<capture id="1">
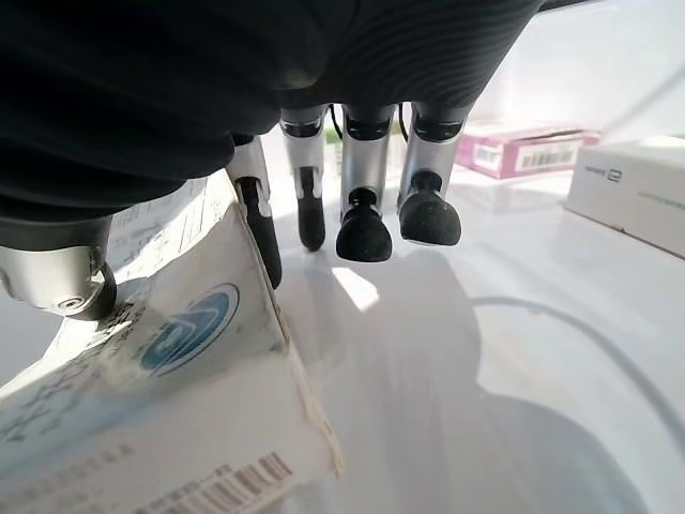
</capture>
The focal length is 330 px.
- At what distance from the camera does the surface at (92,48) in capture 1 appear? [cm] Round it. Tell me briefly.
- Looks like 4 cm.
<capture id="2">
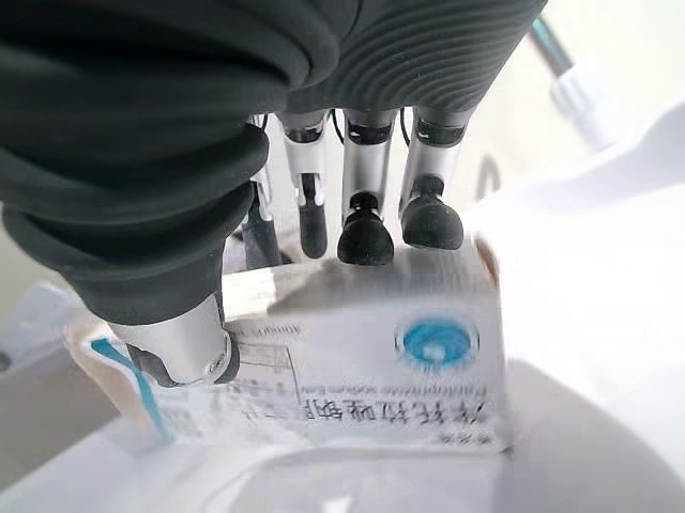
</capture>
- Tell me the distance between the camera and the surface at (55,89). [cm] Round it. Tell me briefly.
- 4 cm from the camera.
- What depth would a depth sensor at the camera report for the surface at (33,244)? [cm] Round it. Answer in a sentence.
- That's 5 cm.
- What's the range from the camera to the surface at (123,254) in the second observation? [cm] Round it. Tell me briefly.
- About 5 cm from the camera.
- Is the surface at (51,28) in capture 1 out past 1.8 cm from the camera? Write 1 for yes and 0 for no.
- 1
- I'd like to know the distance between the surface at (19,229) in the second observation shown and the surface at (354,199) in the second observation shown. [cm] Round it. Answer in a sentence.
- My estimate is 10 cm.
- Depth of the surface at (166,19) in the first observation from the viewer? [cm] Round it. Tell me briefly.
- 4 cm.
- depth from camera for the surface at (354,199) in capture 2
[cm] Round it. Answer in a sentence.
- I'd estimate 14 cm.
